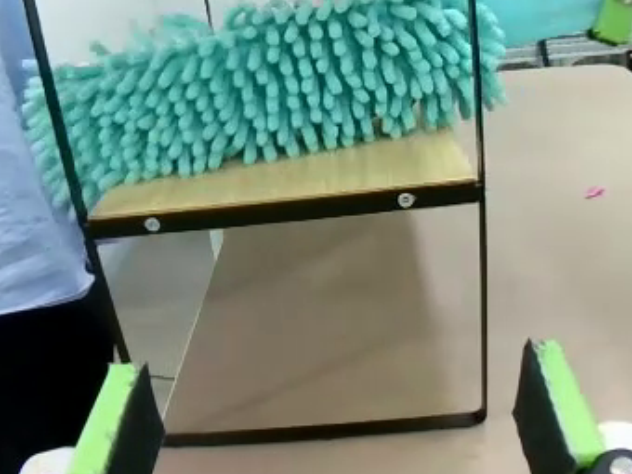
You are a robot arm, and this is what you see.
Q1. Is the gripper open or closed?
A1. Wide open

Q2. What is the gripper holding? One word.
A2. Nothing

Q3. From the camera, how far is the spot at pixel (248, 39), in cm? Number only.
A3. 36.4

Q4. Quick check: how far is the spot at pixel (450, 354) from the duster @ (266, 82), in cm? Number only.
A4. 22.7

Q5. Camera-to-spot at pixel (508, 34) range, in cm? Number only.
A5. 37.8

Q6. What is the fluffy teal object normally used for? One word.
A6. Cleaning

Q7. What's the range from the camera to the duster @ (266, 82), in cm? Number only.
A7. 37.0

